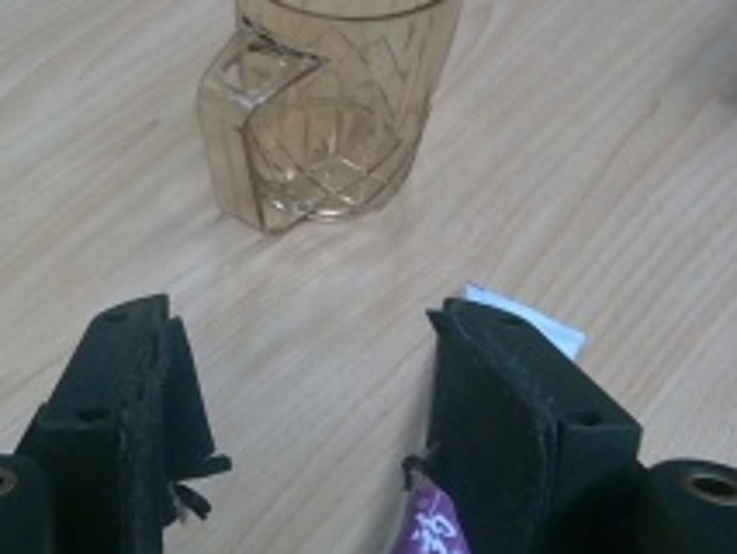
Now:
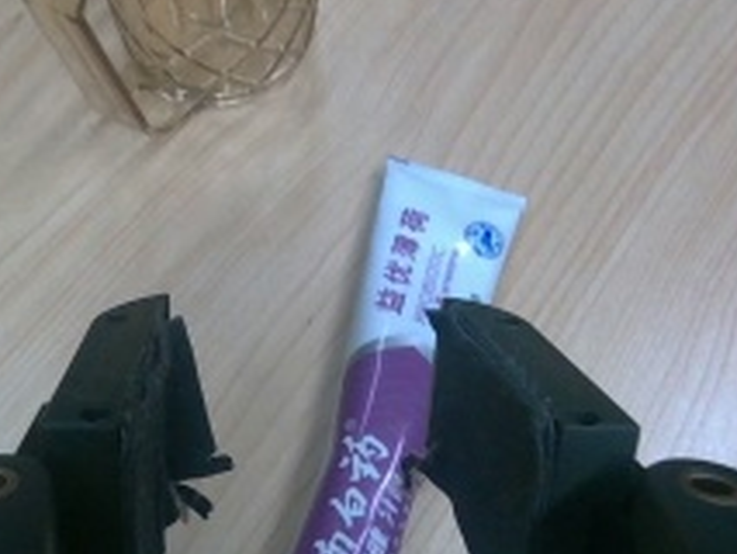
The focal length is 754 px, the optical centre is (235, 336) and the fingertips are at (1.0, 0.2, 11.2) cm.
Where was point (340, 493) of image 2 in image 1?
out of view
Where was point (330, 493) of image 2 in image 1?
out of view
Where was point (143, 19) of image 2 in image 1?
[276, 138]
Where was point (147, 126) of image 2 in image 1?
[264, 226]
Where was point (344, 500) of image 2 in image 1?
out of view
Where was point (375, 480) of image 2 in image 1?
out of view
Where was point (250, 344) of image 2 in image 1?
[330, 426]
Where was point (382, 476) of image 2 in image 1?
[449, 552]
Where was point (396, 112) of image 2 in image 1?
[474, 248]
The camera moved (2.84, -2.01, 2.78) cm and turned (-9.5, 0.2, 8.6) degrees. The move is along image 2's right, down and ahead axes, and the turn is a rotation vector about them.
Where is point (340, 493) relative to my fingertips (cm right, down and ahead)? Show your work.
Match in image 1: out of view, so can't triangulate
Depth ≈ 19.3 cm
Right of the camera = (x − centre x) × depth ÷ focal length = (340 − 235) × 19.3 ÷ 754 = 2.7 cm
Down from the camera = (y − centre y) × depth ÷ focal length = (493 − 336) × 19.3 ÷ 754 = 4.0 cm
Offset = (right, down, depth) − fingertips = (2.7, 4.0, 19.3) − (1.0, 0.2, 11.2) = (1.7, 3.8, 8.1) cm
Is that point where the fingertips would close? no
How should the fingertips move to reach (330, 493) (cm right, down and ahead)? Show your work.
Match in image 1: out of view, so can't triangulate
Depth ≈ 19.5 cm
Right of the camera = (x − centre x) × depth ÷ focal length = (330 − 235) × 19.5 ÷ 754 = 2.5 cm
Down from the camera = (y − centre y) × depth ÷ focal length = (493 − 336) × 19.5 ÷ 754 = 4.1 cm
Offset = (right, down, depth) − fingertips = (2.5, 4.1, 19.5) − (1.0, 0.2, 11.2) = (1.5, 3.9, 8.3) cm
Is that point where the fingertips would close? no
